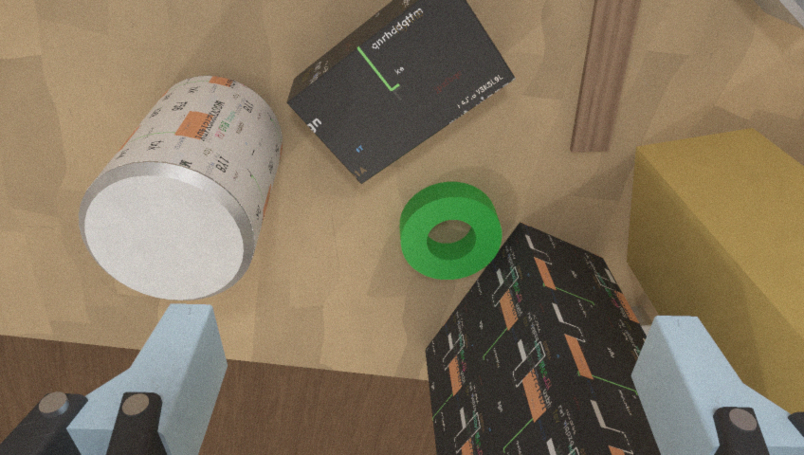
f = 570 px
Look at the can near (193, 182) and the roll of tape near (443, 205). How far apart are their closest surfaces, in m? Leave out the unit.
0.085
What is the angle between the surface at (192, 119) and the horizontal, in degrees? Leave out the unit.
90
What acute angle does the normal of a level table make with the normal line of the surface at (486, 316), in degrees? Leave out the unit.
90
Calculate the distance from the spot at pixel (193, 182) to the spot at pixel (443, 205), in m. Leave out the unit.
0.162
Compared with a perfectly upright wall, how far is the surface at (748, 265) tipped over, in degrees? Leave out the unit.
0
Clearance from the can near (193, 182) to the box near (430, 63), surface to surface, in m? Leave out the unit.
0.021
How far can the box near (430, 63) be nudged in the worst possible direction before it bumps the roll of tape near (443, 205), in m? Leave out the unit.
0.043
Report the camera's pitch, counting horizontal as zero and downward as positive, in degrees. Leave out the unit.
56
